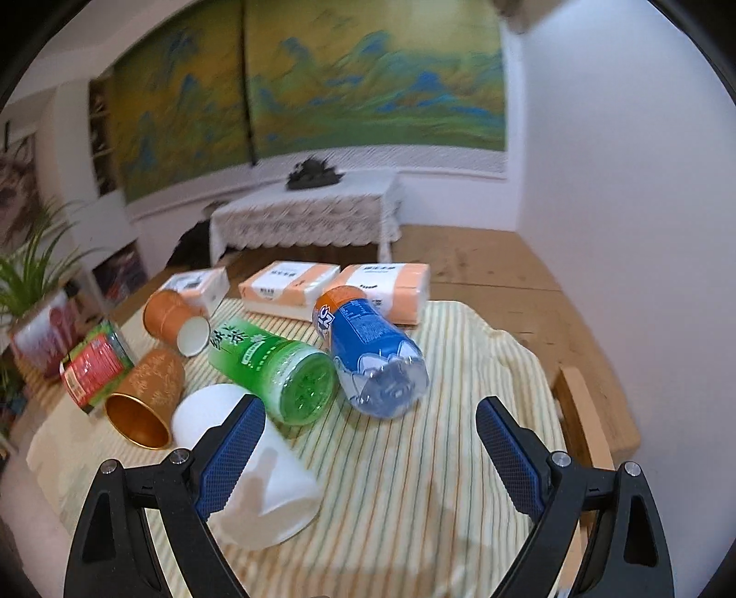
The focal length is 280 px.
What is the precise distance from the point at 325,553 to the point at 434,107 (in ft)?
5.544

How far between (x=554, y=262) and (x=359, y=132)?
3.958 feet

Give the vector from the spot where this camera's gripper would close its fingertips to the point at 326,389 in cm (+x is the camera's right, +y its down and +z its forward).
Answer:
(-3.7, 2.3, 10.5)

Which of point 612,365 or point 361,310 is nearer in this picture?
point 361,310

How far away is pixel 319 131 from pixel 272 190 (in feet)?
1.670

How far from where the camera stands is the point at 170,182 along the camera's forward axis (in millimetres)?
1560

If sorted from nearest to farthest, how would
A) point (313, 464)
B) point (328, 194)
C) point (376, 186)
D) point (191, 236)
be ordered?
point (313, 464)
point (328, 194)
point (376, 186)
point (191, 236)

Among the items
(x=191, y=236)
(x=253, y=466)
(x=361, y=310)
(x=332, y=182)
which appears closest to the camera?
(x=253, y=466)

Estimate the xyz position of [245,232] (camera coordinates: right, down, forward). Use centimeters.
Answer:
(-49.5, -34.7, 102.5)

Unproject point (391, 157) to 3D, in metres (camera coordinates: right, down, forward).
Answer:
(0.123, -0.896, 1.391)

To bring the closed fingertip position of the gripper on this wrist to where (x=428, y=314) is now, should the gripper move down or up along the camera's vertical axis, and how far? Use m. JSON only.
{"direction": "up", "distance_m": 0.042}

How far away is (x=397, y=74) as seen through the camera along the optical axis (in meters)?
1.087

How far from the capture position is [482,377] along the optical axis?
26.3cm

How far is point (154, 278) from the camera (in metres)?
1.310

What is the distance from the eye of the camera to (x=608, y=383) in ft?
1.854

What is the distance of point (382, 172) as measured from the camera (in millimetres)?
1367

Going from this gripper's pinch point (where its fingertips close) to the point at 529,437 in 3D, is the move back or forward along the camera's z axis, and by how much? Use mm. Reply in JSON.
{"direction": "back", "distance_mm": 53}

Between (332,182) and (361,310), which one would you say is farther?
(332,182)

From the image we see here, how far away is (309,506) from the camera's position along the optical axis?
142 millimetres

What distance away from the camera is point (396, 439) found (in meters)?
0.210

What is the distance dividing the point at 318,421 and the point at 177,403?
0.469ft

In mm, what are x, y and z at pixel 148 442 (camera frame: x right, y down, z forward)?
(-216, 121, 195)

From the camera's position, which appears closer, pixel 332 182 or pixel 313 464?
pixel 313 464

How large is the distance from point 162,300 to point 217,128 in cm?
172.8

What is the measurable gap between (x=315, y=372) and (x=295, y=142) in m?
1.642

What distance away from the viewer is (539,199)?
1.116 meters

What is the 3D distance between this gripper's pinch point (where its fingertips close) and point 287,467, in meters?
0.064
